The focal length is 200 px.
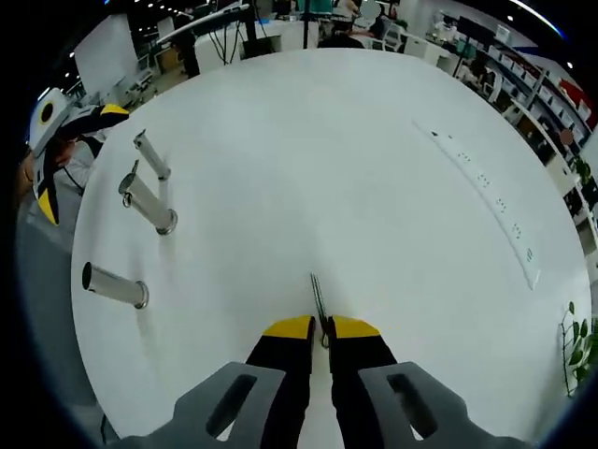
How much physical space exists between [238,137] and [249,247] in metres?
0.138

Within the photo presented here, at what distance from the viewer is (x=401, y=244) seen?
0.483 feet

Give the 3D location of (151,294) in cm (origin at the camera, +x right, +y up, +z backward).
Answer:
(-13.6, -5.6, -12.1)

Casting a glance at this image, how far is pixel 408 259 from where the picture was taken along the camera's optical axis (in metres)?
0.142

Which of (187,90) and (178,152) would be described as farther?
(187,90)

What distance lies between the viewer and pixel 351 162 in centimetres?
18.4

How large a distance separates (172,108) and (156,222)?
0.287 metres

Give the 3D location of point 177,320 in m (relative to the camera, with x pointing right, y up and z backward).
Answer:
(-0.103, -0.070, -0.115)

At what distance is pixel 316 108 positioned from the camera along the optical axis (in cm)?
22.9

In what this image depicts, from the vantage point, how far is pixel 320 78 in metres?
0.284

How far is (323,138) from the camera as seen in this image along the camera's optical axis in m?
0.198

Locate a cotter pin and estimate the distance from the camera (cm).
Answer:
[319,299], 12.8 cm

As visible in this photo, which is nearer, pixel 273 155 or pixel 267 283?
pixel 267 283

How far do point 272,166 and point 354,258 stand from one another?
11.2cm

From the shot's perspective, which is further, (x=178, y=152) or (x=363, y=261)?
(x=178, y=152)

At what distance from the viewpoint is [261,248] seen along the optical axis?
0.144 metres

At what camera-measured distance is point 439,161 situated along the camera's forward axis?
0.195 meters

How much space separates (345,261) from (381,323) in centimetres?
5.3

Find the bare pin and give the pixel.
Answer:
(112, 285)
